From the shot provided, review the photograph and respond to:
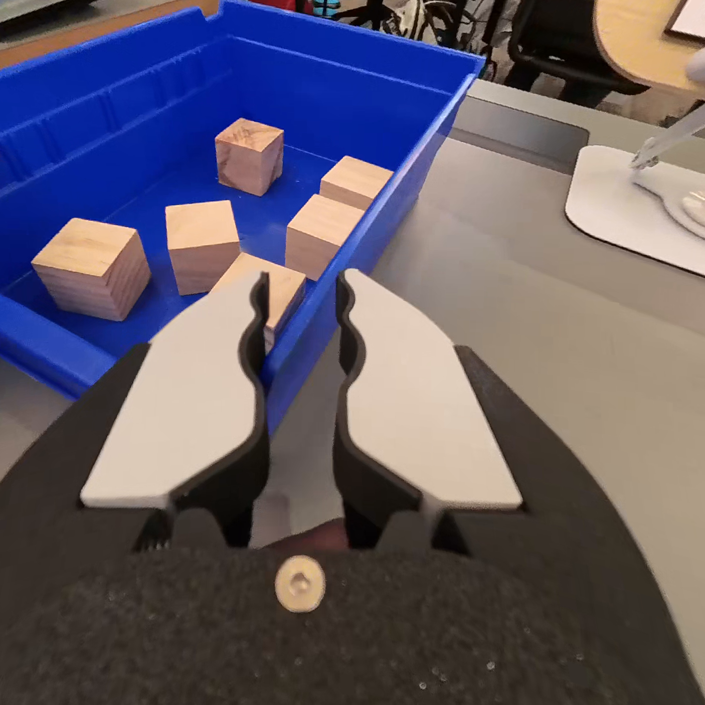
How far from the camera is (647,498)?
0.218 metres

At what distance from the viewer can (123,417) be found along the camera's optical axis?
0.073 metres

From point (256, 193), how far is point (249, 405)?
262mm

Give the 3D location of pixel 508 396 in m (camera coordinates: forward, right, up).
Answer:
(0.087, 0.030, -0.008)

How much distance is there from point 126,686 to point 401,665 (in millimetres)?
29

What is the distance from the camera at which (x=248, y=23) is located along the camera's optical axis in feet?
0.919

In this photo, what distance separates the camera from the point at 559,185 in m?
0.376

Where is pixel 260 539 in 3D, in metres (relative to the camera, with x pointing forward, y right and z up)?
(0.176, -0.040, -0.076)

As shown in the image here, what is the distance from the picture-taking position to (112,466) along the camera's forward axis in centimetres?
6.5

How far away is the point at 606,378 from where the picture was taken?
25.6cm

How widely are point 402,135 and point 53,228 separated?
25.5 centimetres

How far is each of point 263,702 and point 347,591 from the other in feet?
0.044

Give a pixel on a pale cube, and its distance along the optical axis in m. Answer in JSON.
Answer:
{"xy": [285, 292], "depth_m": 0.199}

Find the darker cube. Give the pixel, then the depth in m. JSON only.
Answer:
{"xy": [248, 156], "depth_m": 0.272}

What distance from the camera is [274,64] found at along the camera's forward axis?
295mm

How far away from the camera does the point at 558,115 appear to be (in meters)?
0.465

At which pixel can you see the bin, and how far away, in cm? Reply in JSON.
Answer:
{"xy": [345, 57], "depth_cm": 27.8}
